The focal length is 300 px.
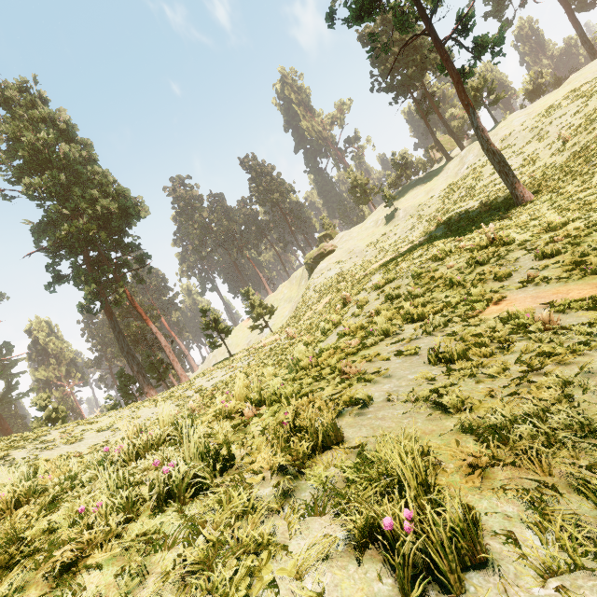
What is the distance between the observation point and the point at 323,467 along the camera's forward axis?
7.70 ft

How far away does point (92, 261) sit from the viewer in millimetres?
36562

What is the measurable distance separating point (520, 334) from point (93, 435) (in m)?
16.9

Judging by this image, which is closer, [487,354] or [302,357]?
[487,354]

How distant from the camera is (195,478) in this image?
7.97 ft

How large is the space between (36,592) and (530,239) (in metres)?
13.5

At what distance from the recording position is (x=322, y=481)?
213 centimetres

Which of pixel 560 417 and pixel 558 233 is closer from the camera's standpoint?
pixel 560 417

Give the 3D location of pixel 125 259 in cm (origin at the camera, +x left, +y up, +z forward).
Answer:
(2034, 455, 3509)

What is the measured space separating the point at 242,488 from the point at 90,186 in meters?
42.4

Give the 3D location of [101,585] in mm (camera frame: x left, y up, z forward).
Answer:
(1085, -1577, 1642)

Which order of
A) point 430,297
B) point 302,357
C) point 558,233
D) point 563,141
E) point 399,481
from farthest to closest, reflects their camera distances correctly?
point 563,141, point 558,233, point 430,297, point 302,357, point 399,481

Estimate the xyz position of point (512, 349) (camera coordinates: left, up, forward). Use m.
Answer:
(-3.02, -0.72, 4.21)

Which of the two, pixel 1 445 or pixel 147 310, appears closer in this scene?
pixel 1 445

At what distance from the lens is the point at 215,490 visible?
222cm

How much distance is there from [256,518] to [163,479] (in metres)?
1.14

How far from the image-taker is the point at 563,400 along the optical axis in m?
2.69

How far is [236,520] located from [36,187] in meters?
40.5

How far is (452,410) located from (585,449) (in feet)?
3.02

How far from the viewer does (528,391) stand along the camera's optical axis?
10.1 ft

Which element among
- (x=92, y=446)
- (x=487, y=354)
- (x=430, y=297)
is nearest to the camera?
(x=487, y=354)

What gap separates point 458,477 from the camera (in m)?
2.00

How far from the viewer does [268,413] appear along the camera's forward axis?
3.79m
